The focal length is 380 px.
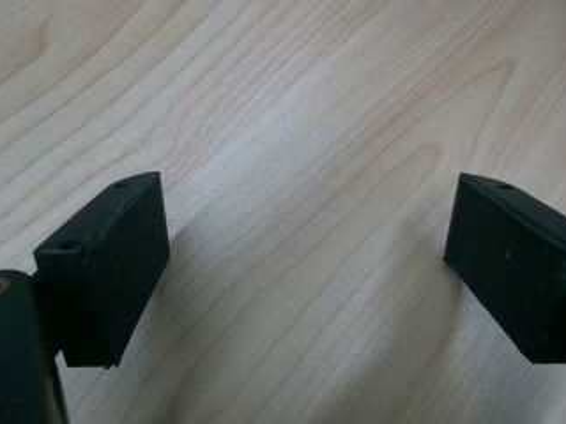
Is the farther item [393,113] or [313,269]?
[393,113]

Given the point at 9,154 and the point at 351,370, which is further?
the point at 9,154

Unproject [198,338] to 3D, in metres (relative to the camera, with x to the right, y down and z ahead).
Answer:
(-0.020, 0.030, 0.092)

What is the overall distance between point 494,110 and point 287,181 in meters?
0.074

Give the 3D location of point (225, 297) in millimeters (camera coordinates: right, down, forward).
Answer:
(-14, 21, 96)

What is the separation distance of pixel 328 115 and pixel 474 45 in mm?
65

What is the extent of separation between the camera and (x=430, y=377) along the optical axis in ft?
0.297

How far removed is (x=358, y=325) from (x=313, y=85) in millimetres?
77

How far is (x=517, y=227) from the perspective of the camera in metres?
0.071

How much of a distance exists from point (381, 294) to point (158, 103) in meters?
0.088

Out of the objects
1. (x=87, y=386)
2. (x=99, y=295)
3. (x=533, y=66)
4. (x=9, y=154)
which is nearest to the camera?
(x=99, y=295)

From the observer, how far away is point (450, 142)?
0.119 m

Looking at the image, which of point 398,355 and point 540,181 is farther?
point 540,181

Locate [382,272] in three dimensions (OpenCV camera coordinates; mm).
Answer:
(26, 16, 101)

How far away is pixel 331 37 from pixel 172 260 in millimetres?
95

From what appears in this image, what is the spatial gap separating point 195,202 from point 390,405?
7.1cm

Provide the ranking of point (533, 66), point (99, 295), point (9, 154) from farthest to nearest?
point (533, 66) > point (9, 154) > point (99, 295)

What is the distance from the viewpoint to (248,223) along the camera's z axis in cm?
10.5

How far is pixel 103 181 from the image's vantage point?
10.8 cm

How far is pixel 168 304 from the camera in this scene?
0.311ft

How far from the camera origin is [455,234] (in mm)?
92

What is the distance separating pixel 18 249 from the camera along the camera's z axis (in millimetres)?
99

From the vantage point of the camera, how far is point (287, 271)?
100 mm
